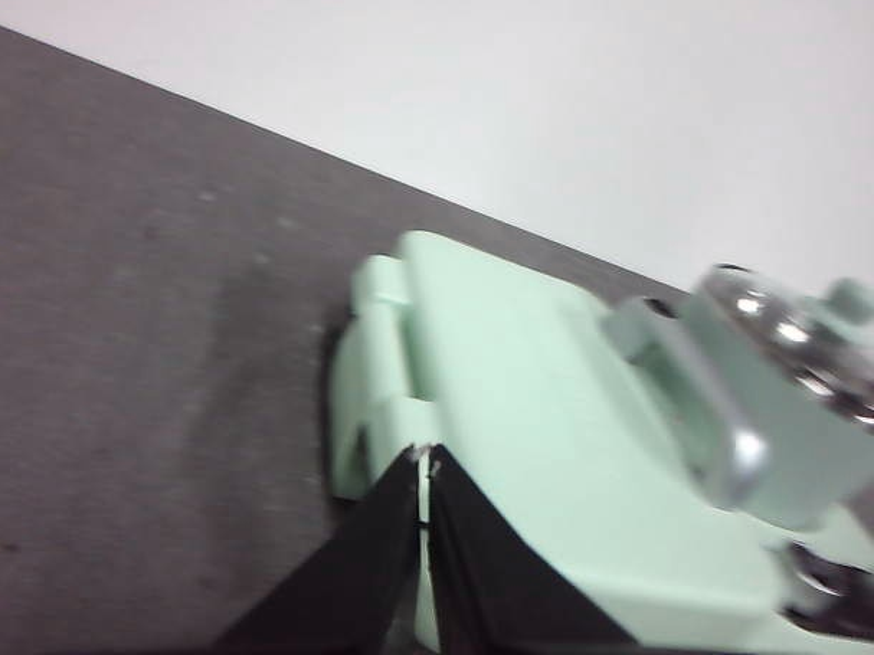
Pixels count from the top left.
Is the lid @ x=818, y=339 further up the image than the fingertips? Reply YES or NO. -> YES
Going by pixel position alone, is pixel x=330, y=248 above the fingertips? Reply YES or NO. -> YES
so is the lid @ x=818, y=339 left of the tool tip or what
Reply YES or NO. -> NO
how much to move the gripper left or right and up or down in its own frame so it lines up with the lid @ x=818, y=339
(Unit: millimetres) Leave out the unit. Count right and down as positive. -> [238, 85]
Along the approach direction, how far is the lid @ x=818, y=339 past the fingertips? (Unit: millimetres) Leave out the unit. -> 262
